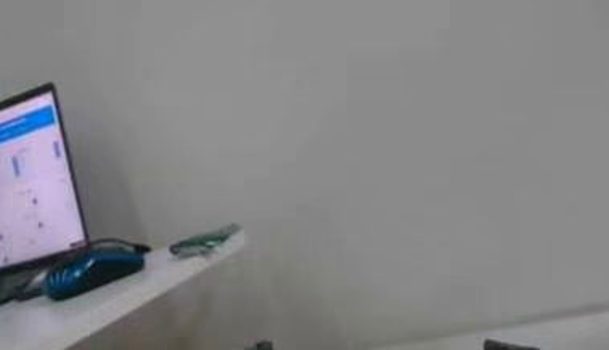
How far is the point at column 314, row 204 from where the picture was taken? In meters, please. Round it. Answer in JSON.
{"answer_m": 0.73}
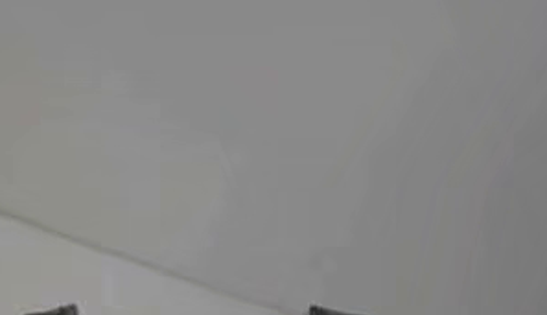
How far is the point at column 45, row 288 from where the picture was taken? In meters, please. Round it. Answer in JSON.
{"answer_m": 0.47}
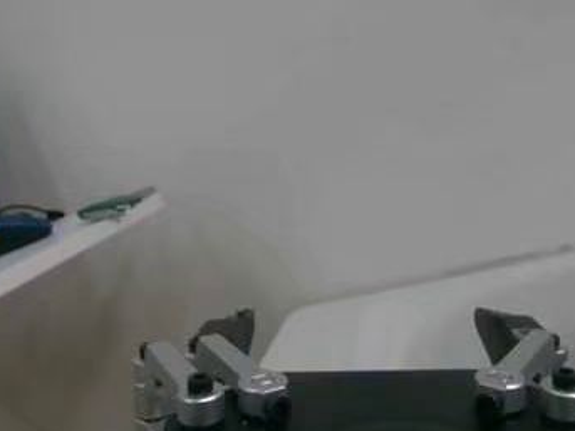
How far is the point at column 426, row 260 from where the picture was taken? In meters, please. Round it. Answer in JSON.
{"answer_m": 0.71}
